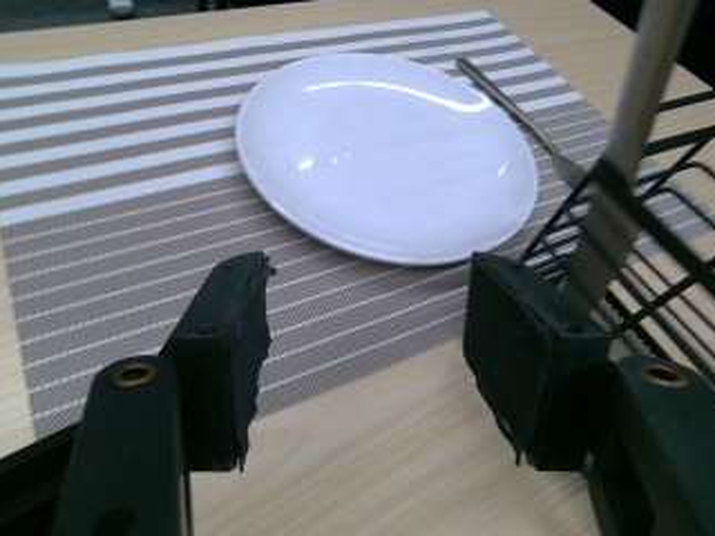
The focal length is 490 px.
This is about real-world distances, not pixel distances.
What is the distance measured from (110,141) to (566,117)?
13.74 inches

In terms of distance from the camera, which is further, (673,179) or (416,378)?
(673,179)

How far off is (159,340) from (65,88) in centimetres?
21.3

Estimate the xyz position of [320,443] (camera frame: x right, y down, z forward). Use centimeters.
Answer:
(-1.7, 8.0, 22.0)

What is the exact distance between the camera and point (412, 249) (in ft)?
0.906

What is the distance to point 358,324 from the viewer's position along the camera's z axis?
0.847 ft

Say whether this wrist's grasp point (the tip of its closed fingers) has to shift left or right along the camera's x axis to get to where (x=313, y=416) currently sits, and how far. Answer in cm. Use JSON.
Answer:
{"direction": "left", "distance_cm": 2.3}

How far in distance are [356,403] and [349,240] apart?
8.8cm

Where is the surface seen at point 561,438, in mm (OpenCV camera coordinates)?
(32, 27, 78)

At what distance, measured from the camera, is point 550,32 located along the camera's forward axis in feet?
1.615

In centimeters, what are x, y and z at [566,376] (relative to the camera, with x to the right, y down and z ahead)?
(3.1, 1.6, 7.5)

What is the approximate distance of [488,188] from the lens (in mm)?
328

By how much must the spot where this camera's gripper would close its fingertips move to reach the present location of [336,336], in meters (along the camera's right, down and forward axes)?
(-0.014, 0.028, 0.138)

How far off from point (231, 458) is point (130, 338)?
6.97 inches

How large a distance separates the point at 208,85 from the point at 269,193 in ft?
0.430

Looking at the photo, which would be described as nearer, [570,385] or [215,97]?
[570,385]

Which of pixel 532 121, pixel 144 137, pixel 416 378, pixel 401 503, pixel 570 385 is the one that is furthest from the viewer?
pixel 532 121

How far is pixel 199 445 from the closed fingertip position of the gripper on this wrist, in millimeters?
51

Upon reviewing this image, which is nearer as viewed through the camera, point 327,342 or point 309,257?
point 327,342

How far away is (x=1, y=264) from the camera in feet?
0.784

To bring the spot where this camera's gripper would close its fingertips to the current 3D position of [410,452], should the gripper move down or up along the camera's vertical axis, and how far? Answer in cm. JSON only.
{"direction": "down", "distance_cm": 7.8}

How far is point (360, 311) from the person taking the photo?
0.863ft

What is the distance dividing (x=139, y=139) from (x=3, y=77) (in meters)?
0.114

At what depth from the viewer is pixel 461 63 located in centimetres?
42.4

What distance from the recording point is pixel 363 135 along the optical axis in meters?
0.341

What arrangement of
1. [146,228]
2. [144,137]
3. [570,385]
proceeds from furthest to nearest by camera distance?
1. [144,137]
2. [146,228]
3. [570,385]

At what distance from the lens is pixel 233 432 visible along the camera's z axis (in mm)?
76
